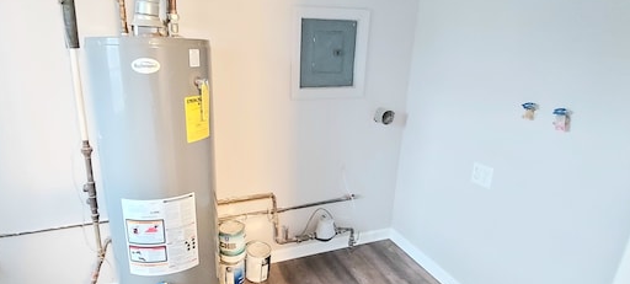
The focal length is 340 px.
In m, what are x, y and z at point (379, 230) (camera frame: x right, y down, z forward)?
(0.47, 0.66, 2.60)

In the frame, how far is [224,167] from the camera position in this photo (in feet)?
6.37

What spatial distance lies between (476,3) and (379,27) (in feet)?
1.73

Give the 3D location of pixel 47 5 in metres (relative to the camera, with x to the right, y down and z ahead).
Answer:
(-1.16, -0.59, 1.39)

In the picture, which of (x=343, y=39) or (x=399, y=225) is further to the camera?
(x=399, y=225)

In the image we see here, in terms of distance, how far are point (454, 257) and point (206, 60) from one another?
180cm

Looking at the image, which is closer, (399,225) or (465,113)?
(465,113)

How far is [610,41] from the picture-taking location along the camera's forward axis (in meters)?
1.36

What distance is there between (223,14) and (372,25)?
0.91m

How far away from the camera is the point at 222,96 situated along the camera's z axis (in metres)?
1.82

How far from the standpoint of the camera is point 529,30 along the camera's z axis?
1.63 m

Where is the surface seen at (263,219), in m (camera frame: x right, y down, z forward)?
(-0.33, 0.49, 2.16)

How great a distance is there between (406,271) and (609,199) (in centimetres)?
118

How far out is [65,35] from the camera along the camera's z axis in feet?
4.30

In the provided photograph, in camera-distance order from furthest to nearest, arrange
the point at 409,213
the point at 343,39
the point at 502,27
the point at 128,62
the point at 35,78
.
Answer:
the point at 409,213, the point at 343,39, the point at 502,27, the point at 35,78, the point at 128,62

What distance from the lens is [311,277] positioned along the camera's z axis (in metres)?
2.14

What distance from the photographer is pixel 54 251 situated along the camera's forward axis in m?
1.67

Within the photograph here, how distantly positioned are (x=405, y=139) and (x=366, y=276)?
95 centimetres

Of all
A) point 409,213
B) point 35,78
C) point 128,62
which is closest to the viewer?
point 128,62

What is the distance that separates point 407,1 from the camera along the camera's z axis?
217 cm

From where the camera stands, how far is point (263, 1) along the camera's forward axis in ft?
5.87

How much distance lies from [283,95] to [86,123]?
3.30 feet

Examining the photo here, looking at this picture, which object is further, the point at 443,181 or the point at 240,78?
the point at 443,181
